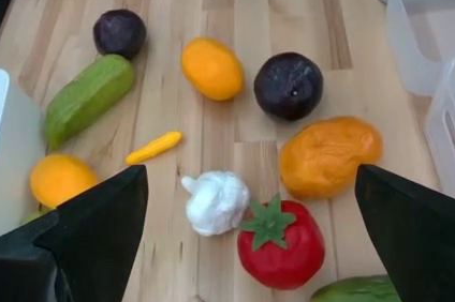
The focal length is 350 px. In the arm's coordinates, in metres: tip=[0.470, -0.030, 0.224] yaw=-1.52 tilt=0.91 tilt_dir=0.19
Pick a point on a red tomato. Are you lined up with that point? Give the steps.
Red tomato: at (281, 245)
Spot straight below the gripper: (274, 267)
Gap right in the picture ≈ 0.006 m
Gap up in the picture ≈ 0.014 m
Picture right, in the arm's axes = (cos(yaw), sin(yaw)) = (cos(-1.52), sin(-1.52)) = (0.051, -0.999)
Picture up, in the arm's axes = (-sin(yaw), cos(yaw)) = (0.999, 0.051)
Move = gap right * picture right + gap up * picture up = 0.006 * (0.051, -0.999) + 0.014 * (0.999, 0.051) = (0.014, -0.005) m
New position = tip + move = (0.470, -0.030) + (0.014, -0.005) = (0.484, -0.035) m
Length of the move = sqrt(0.014^2 + (-0.005)^2) = 0.015 m
Lined up (within 0.02 m)? 0.015 < 0.02, so yes
